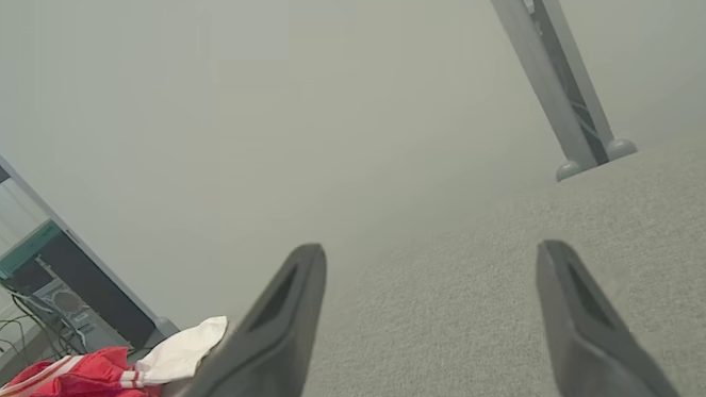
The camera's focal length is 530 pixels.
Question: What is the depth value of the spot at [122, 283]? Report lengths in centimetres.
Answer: It's about 118.0 centimetres away.

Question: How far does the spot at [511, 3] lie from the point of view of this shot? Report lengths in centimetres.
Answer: Close to 64.1 centimetres.

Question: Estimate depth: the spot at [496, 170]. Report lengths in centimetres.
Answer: 75.8 centimetres.

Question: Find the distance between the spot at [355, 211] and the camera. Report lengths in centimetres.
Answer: Looks like 88.1 centimetres.

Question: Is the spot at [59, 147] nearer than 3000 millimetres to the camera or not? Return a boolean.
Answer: true

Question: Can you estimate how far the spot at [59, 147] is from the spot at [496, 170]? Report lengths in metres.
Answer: Looks like 0.787 metres.

